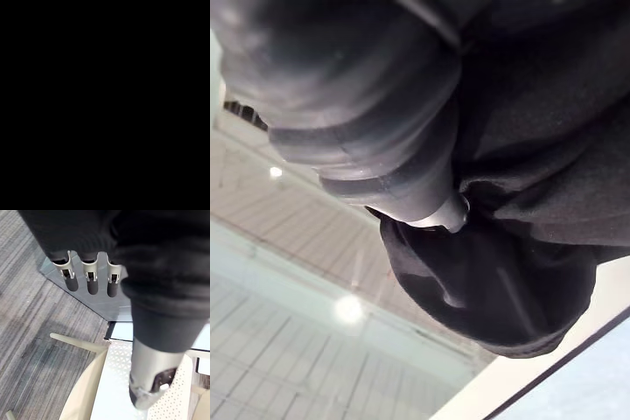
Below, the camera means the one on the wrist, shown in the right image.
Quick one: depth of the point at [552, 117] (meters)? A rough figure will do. I'd estimate 0.08 m.
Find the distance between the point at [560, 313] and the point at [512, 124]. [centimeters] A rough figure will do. Just about 8 cm.
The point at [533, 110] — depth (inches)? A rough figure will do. The point at [533, 110] sits about 3 in away.
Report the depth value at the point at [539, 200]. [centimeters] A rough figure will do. Approximately 8 cm.
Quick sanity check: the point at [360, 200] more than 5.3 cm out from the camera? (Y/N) Y
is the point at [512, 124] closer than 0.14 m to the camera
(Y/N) Y
